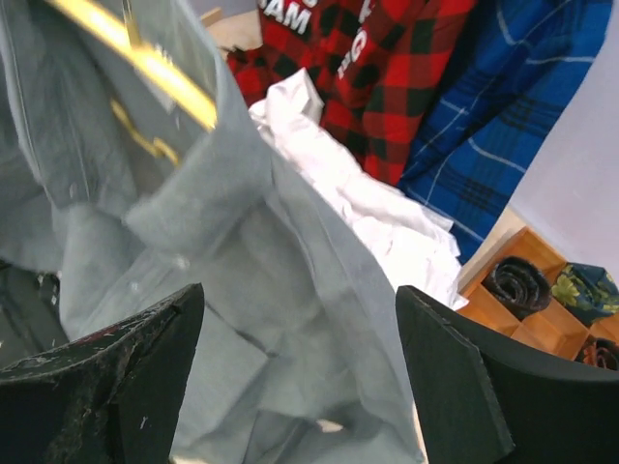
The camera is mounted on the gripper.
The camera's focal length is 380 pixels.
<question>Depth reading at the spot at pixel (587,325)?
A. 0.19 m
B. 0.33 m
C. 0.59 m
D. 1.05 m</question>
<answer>C</answer>
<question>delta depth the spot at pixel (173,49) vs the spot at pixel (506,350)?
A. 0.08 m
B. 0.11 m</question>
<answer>A</answer>
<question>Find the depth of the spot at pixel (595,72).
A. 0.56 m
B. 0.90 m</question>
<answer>A</answer>
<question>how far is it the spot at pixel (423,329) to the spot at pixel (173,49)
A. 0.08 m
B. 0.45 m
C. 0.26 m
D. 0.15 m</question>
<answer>D</answer>
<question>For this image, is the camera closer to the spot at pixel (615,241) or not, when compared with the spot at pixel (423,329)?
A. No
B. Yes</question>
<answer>A</answer>
